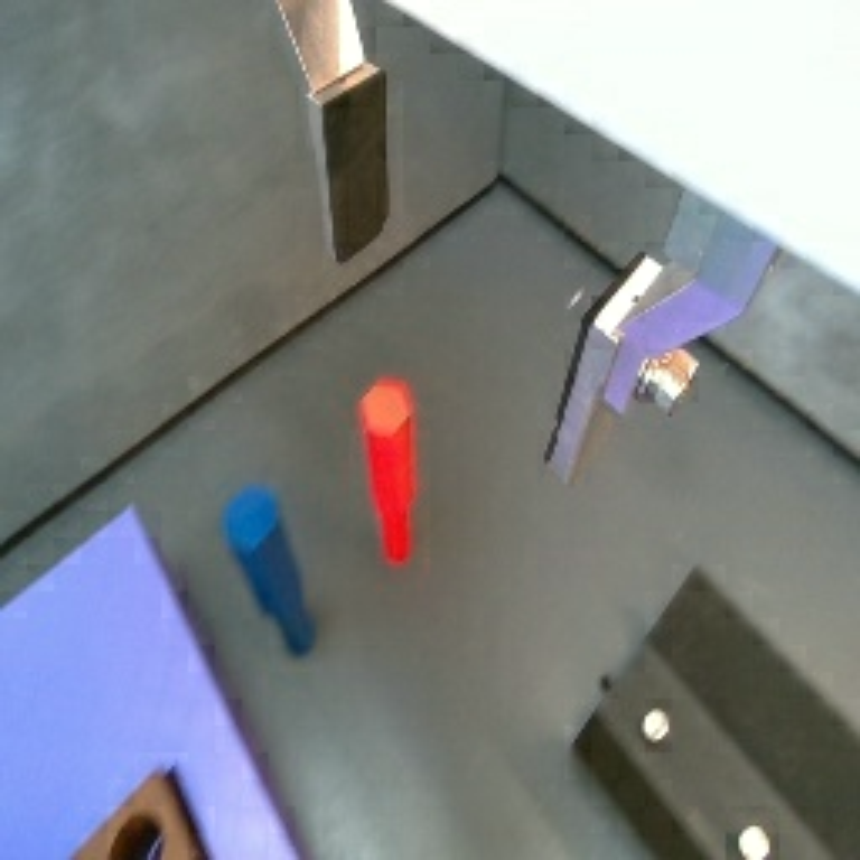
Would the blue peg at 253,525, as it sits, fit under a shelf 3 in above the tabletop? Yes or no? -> No.
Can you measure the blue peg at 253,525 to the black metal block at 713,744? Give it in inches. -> I'd say 9 in.
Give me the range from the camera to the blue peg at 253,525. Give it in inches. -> Looks like 8 in.
